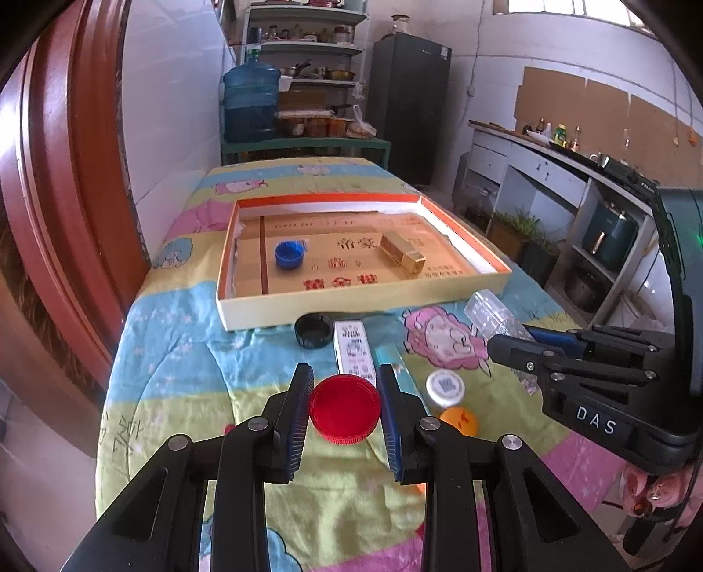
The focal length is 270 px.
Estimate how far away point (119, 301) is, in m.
0.21
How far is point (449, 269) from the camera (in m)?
0.31
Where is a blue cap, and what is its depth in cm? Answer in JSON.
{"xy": [291, 251], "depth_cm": 28.1}
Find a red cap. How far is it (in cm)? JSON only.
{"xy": [345, 404], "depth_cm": 10.5}
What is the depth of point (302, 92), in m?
1.01
